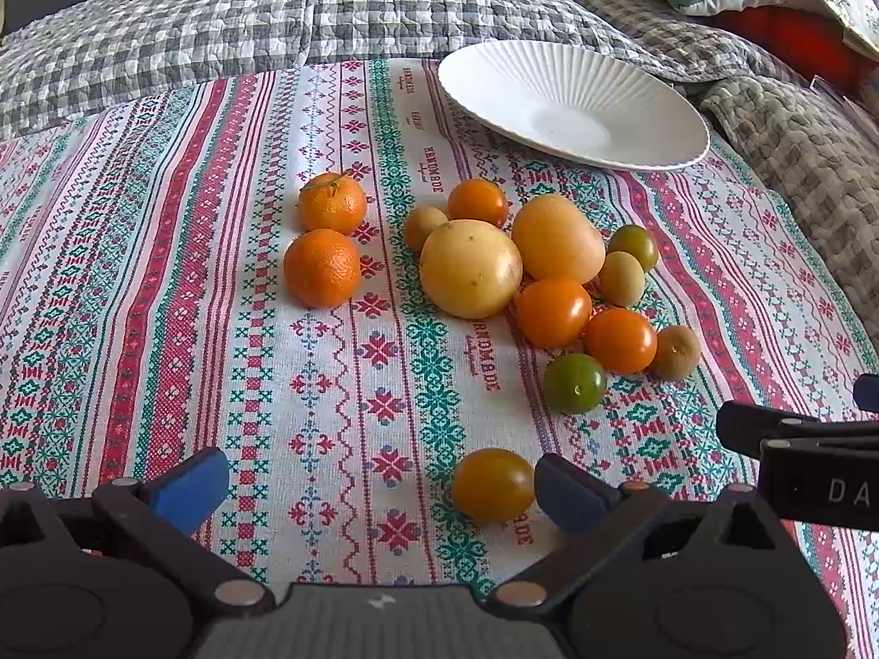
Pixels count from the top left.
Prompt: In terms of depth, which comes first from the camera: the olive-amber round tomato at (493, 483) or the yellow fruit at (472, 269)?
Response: the olive-amber round tomato

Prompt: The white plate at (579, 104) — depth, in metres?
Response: 0.345 metres

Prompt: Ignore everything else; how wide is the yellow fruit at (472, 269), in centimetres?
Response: 4.8 centimetres

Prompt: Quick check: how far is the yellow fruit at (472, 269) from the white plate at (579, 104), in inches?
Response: 9.9 inches

